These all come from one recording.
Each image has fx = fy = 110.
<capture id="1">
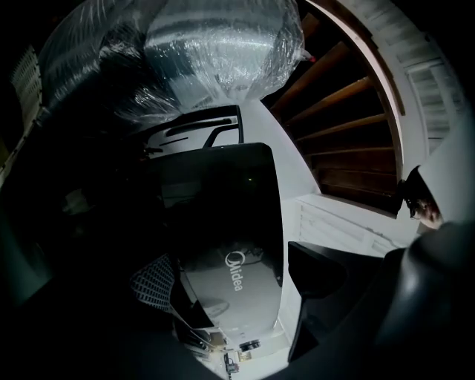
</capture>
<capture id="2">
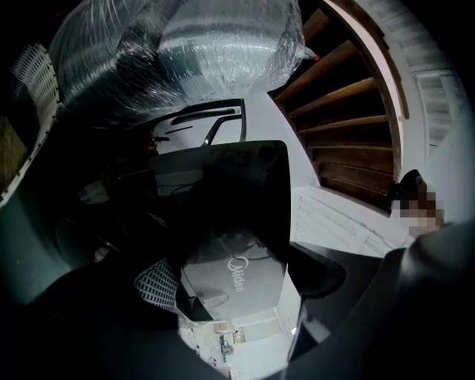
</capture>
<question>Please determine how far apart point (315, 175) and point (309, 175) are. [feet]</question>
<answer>0.5 ft</answer>
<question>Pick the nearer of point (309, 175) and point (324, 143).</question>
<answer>point (324, 143)</answer>
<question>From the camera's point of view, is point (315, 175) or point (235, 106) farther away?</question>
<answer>point (315, 175)</answer>
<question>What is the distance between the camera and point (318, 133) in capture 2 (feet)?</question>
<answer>3.8 ft</answer>
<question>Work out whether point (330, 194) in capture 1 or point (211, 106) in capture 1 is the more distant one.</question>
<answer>point (330, 194) in capture 1</answer>
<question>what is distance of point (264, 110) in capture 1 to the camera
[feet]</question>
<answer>4.4 ft</answer>
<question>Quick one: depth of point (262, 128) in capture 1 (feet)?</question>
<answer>4.5 ft</answer>
